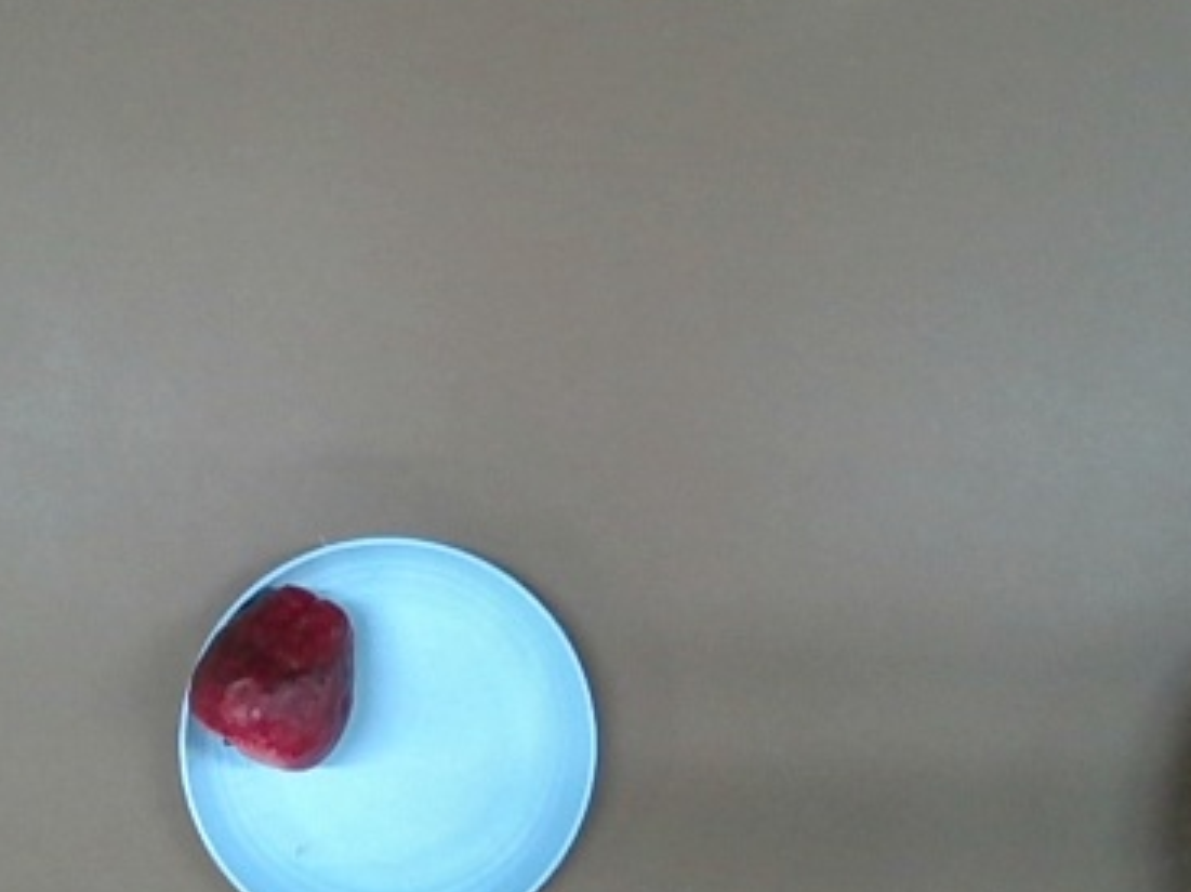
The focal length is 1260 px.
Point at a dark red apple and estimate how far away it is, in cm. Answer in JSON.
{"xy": [274, 686], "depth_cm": 54.2}
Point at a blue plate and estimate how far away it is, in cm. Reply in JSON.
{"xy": [439, 815], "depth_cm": 62.0}
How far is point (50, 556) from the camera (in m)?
0.62
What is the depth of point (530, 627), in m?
0.61
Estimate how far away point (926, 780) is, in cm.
63.0
